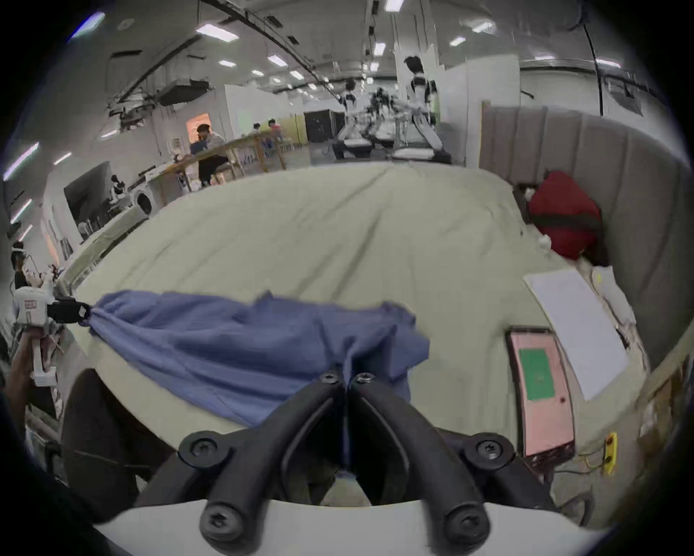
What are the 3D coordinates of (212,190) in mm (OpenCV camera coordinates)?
(-785, -512, 963)

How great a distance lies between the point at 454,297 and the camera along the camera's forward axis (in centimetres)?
23.7

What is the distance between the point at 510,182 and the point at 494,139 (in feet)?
0.799

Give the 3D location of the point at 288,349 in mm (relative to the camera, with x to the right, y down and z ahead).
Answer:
(-60, 72, 196)

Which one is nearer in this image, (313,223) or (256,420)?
(256,420)

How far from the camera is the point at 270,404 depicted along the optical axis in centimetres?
16.8

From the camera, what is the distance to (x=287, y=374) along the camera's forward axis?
0.189 metres

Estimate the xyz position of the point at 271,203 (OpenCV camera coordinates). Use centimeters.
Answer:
(-21.9, -21.7, 55.0)

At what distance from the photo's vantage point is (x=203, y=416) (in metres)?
0.157

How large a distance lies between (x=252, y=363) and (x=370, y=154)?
4.245 metres

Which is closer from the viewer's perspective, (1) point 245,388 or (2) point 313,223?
(1) point 245,388

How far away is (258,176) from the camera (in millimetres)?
993

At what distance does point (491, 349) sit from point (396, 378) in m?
0.109

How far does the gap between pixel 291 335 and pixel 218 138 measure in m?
3.490

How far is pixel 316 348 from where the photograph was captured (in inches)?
7.76

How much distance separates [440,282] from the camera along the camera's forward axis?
0.258 metres

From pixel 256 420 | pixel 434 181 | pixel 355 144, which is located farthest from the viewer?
pixel 355 144

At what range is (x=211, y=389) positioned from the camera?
175mm

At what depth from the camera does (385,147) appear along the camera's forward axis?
3.959 metres

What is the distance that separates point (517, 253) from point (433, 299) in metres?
0.217

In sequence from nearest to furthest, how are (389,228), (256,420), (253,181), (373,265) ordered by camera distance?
1. (256,420)
2. (373,265)
3. (389,228)
4. (253,181)

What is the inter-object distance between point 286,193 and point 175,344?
55.2 cm

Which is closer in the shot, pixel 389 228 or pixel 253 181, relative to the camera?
pixel 389 228
